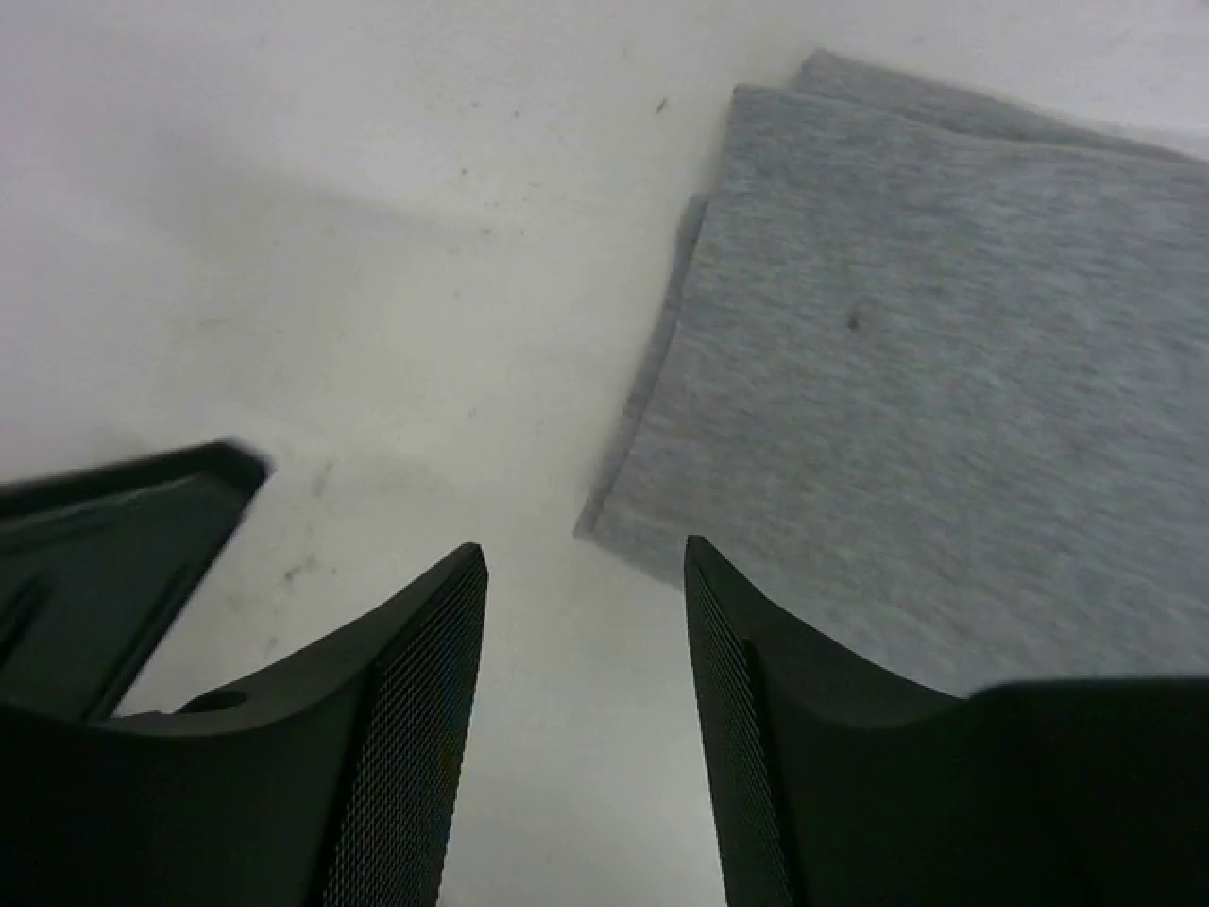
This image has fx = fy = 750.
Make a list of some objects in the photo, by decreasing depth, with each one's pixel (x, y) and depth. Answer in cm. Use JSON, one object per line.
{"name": "gray folded cloth", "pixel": [930, 367], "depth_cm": 22.4}
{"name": "black plastic object", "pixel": [97, 565], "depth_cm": 14.6}

